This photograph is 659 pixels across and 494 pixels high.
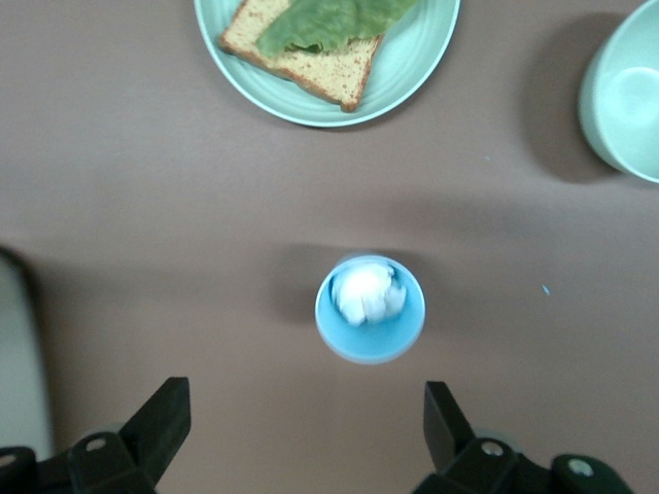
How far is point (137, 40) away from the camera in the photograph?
32.6 centimetres

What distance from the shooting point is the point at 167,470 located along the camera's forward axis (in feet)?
1.314

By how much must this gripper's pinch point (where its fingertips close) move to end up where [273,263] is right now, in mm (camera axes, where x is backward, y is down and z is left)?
(-195, -51, 43)

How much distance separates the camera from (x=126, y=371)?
38.0cm

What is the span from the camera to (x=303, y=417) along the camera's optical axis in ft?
1.271

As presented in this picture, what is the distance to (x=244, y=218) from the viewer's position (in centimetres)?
35.2

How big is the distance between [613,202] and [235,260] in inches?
13.27

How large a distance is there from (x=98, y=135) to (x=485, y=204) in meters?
0.340

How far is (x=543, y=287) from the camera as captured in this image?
36.1 cm

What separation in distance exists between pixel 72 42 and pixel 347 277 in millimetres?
299

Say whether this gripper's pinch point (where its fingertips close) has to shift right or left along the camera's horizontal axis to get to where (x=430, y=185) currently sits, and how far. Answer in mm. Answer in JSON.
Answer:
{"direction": "right", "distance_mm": 95}

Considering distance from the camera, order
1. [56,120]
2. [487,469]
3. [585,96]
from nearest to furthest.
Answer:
[487,469] < [585,96] < [56,120]

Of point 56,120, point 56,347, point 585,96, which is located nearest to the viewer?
point 585,96

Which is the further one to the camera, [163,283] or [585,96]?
[163,283]

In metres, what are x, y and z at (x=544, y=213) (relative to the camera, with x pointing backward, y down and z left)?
(-0.348, -0.033, -0.186)

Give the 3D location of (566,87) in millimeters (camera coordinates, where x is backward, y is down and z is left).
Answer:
(-329, -136, -195)

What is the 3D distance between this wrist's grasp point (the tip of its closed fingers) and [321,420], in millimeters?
246

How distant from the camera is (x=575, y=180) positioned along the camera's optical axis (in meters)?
0.343

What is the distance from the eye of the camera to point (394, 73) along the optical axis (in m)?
0.320

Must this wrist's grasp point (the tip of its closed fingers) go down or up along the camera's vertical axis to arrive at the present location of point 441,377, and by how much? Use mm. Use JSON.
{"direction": "down", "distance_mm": 57}

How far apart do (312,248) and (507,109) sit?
7.98 inches

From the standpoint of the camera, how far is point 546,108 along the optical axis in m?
0.332

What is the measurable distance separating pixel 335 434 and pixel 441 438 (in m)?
0.293

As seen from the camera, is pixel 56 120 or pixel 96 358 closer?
pixel 56 120

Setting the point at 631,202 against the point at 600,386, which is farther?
the point at 600,386

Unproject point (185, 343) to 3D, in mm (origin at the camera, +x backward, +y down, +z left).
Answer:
(-375, 87, 138)

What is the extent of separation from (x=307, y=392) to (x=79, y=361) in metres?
0.220
